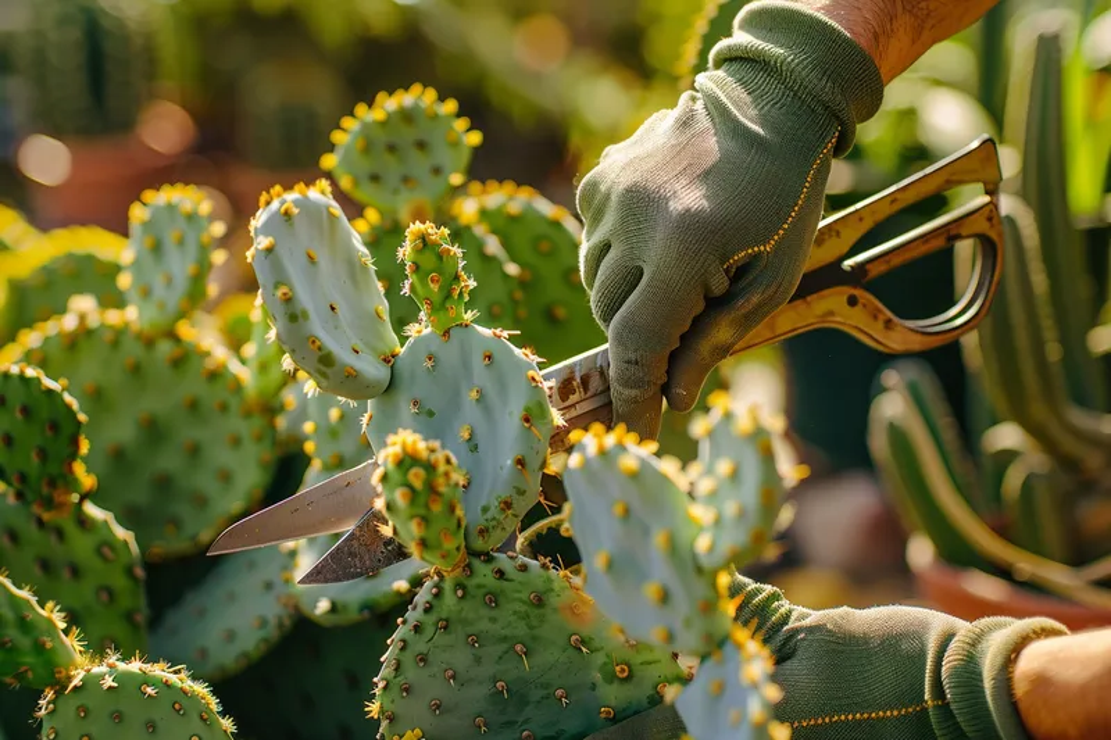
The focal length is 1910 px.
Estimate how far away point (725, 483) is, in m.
0.594
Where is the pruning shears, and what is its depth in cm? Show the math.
Pixel: (803, 314)
Edges: (209, 553), (997, 214)
Size in the image = sqrt((997 - 209)^2 + (553 - 214)^2) = 858 px
True size: about 34.4 cm
Depth = focal length * true size / size in the image = 1910 * 34.4 / 858 = 76.6 cm
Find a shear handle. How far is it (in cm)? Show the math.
Pixel: (867, 310)
Edges: (733, 349), (1000, 249)
Size in the image = sqrt((1000 - 733)^2 + (349 - 249)^2) = 285 px
True size: about 11.6 cm
Depth = focal length * true size / size in the image = 1910 * 11.6 / 285 = 77.7 cm
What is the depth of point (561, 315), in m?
0.881
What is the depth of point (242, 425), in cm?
87.9
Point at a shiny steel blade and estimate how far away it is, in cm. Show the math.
Pixel: (356, 483)
Edges: (209, 553), (608, 378)
Size in the image = sqrt((608 - 209)^2 + (553 - 378)^2) = 436 px
True size: about 16.2 cm
Depth = focal length * true size / size in the image = 1910 * 16.2 / 436 = 71.0 cm
